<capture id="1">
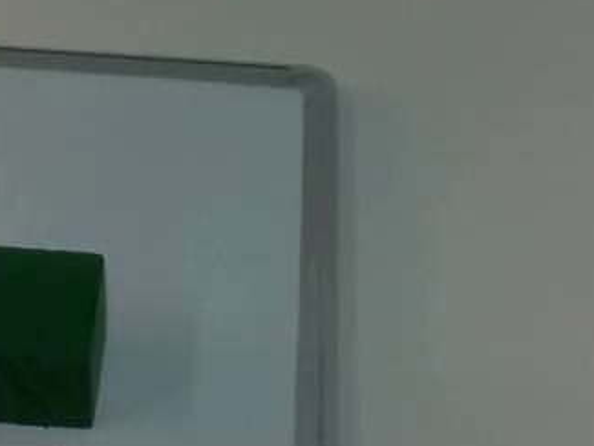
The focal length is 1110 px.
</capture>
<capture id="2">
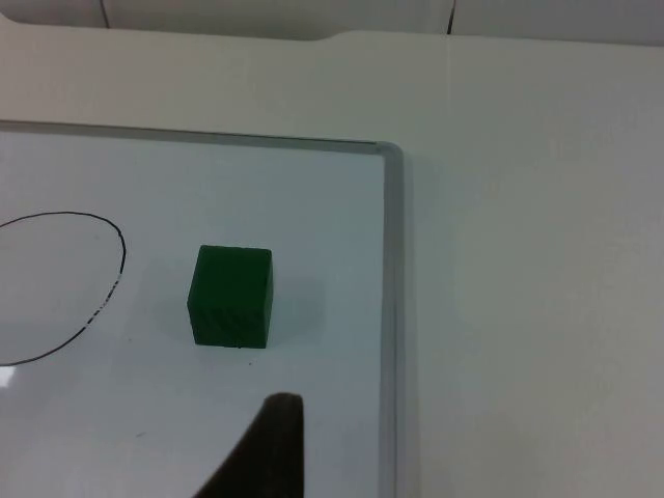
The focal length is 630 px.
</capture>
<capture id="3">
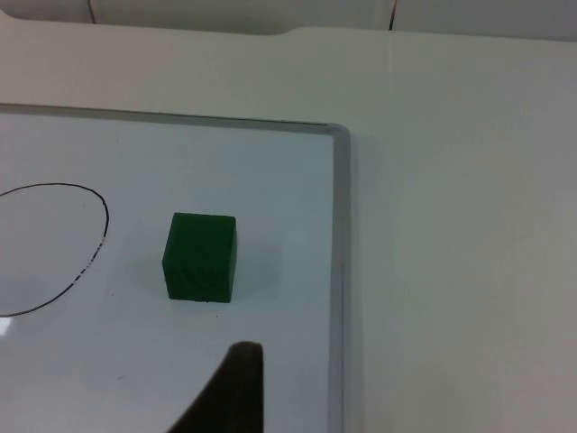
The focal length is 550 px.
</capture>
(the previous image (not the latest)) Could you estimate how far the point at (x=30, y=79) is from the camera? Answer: 63.9 cm
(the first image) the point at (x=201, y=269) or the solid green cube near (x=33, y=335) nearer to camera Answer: the solid green cube near (x=33, y=335)
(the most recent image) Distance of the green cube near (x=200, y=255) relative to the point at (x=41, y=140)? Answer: 26.4 cm
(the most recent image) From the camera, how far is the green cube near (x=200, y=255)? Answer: 39.8 cm
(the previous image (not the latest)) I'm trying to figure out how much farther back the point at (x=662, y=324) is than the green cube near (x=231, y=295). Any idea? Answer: 6.1 cm
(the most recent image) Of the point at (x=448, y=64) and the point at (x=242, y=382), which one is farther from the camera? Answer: the point at (x=448, y=64)
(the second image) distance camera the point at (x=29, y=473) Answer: 37.5 cm
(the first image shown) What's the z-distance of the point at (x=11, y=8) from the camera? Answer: 61.1 cm
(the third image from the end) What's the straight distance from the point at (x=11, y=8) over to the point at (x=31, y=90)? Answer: 7.4 cm
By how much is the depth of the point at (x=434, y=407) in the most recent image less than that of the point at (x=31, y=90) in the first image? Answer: 17.6 cm
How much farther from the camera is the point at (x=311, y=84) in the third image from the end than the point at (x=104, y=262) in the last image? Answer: 12.3 cm
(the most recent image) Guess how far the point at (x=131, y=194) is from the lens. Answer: 50.9 cm
